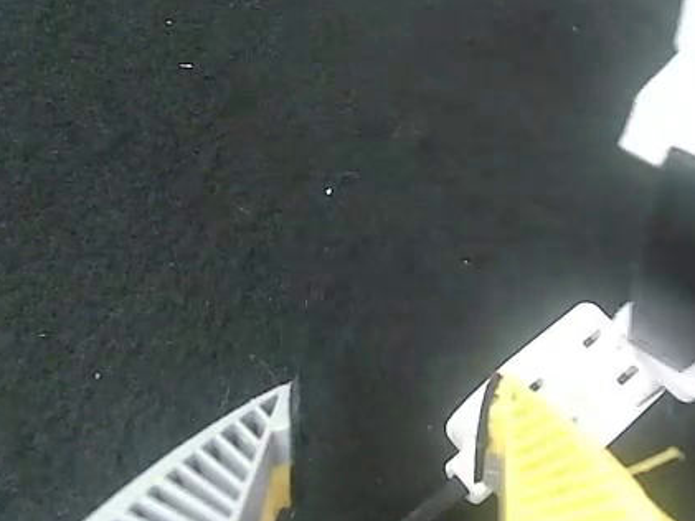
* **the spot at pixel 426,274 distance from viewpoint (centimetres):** 21.4
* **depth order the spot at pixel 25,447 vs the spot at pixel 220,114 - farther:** spot at pixel 220,114
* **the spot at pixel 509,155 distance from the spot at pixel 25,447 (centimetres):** 16.2
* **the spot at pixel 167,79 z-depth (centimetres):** 24.1
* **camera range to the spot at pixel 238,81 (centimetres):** 24.4
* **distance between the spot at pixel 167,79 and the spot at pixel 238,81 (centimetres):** 2.2
